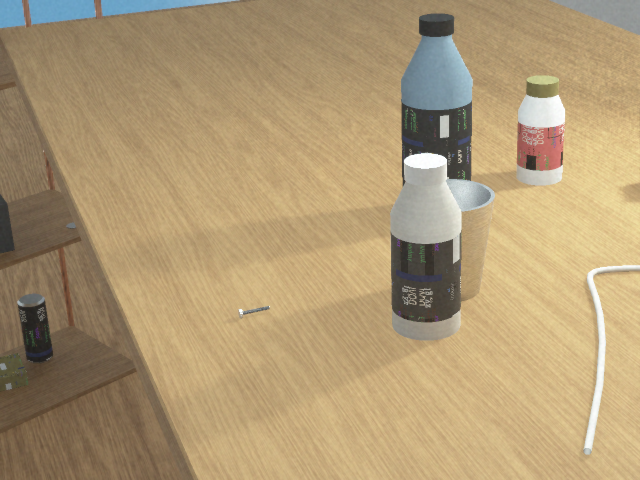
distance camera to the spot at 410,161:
0.82 meters
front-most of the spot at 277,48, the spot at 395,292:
the spot at 395,292
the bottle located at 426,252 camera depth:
0.82 meters
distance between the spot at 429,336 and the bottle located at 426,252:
0.07 meters
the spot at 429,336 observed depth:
0.85 meters
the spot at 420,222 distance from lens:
0.82 meters
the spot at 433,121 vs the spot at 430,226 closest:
the spot at 430,226
